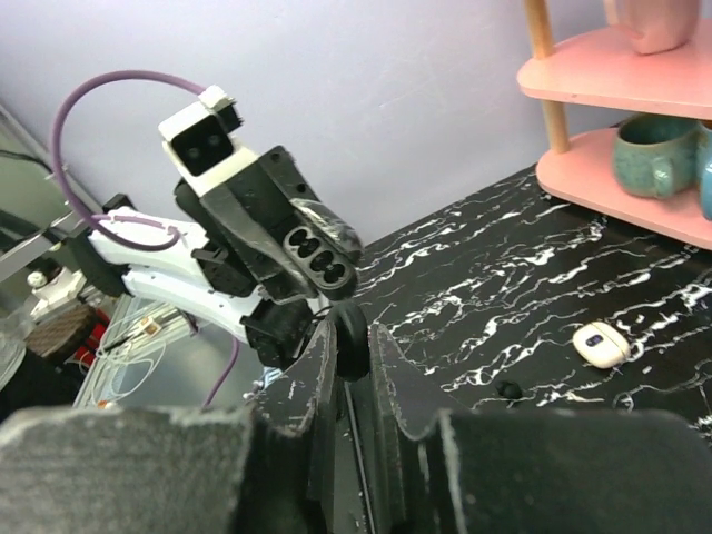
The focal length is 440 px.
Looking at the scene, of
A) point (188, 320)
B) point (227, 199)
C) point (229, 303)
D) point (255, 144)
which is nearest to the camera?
point (227, 199)

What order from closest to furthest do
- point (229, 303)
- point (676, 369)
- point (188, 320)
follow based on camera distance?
1. point (676, 369)
2. point (229, 303)
3. point (188, 320)

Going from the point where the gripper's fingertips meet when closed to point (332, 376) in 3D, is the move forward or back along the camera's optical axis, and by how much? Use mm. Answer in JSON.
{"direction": "back", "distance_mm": 53}

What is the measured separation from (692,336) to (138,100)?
0.828 meters

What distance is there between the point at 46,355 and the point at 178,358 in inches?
39.48

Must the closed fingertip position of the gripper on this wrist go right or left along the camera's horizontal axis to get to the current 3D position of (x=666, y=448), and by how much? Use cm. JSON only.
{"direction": "right", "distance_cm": 2.4}

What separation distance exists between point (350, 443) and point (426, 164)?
524mm

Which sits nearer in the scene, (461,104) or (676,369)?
(676,369)

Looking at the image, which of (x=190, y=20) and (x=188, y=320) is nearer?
(x=190, y=20)

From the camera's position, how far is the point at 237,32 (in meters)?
0.661

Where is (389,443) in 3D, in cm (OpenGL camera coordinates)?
(0.4, -2.3, -5.9)

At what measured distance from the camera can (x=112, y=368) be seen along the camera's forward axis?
92.0 cm

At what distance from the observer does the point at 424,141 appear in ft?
2.629

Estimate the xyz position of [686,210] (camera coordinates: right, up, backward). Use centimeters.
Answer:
(40.8, 7.6, -53.8)

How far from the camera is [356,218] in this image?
86.9cm

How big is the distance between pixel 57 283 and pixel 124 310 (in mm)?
431

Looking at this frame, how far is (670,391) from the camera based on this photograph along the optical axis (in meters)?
0.425

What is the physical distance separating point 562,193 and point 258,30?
53.2 centimetres

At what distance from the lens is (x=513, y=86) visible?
0.766 metres

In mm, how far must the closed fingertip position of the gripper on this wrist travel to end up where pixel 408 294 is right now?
550

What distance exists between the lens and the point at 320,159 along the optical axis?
0.792 m

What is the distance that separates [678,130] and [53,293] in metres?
1.592

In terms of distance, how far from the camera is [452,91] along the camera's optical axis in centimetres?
75.7

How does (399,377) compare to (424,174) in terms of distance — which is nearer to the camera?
(399,377)

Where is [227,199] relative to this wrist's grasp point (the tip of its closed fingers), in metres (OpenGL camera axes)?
(-0.096, 0.072, -0.170)

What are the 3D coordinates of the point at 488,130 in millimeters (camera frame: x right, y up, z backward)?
(239, 262, -806)

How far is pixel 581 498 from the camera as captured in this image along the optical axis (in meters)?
0.030
